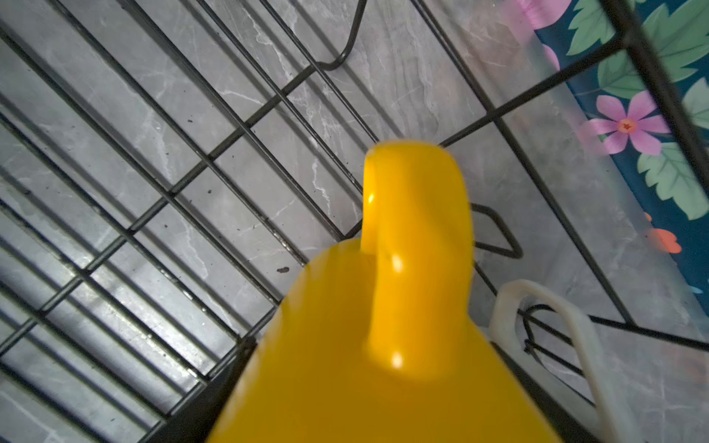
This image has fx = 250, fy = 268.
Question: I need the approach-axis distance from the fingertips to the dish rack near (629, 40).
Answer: Measured along the approach axis, the fingertips are short of the dish rack near (629, 40) by 0.020 m.

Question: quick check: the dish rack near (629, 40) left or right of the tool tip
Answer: To center on the dish rack near (629, 40), the arm must translate right.

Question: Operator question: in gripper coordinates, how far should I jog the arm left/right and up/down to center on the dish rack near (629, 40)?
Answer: Aligning the claw with the dish rack near (629, 40) in the gripper frame takes 0.074 m to the right and 0.097 m up.

